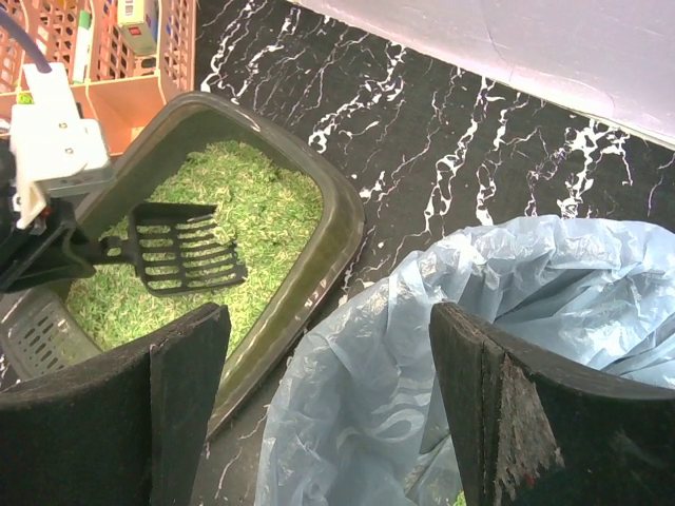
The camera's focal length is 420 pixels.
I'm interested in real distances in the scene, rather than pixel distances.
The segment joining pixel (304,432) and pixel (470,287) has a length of 3.9in.
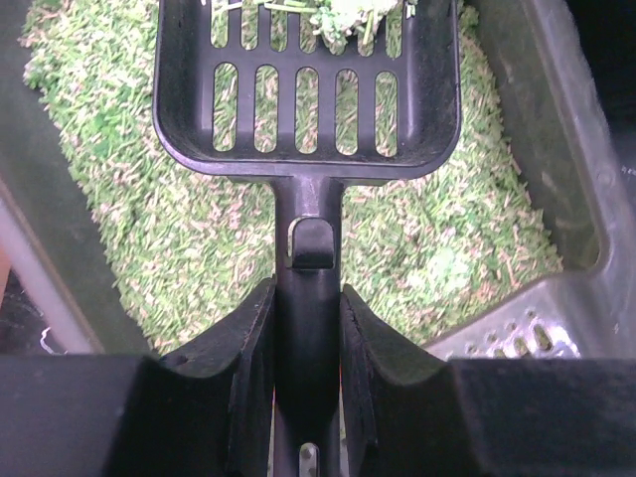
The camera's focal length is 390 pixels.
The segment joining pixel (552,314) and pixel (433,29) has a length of 5.1in.
